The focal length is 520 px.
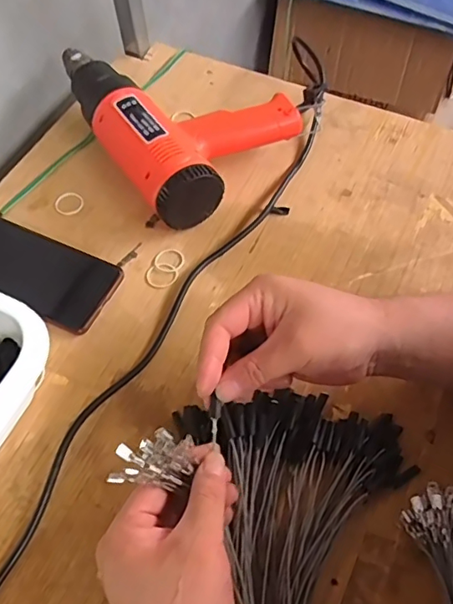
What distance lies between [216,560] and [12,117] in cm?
59.3

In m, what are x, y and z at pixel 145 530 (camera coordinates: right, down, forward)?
(-0.047, 0.136, 0.318)

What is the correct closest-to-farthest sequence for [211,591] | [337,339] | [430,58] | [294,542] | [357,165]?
[211,591] < [337,339] < [294,542] < [357,165] < [430,58]

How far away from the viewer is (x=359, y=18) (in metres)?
1.18

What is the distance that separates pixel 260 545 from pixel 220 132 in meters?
0.40

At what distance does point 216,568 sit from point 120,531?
0.06 m

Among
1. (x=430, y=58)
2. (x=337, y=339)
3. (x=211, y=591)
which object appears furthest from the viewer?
(x=430, y=58)

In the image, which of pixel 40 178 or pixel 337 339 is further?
pixel 40 178

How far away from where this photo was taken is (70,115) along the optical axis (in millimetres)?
649

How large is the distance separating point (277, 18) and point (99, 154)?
91.7cm

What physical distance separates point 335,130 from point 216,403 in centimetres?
39.9

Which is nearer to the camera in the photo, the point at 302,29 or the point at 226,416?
the point at 226,416

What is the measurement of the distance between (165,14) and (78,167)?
454 millimetres

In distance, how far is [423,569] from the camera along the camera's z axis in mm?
381

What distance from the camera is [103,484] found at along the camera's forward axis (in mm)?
422

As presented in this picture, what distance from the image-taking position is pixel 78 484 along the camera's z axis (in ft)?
1.38

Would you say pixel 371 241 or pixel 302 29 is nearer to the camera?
pixel 371 241

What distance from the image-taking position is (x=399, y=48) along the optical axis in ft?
3.91

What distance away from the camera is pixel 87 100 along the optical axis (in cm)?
58.0

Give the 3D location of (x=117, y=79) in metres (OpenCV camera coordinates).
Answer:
(-0.114, -0.241, 0.575)

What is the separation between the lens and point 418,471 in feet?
1.33

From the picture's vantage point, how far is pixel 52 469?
1.403ft

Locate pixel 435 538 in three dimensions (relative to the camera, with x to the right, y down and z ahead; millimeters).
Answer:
(151, 169, 364)
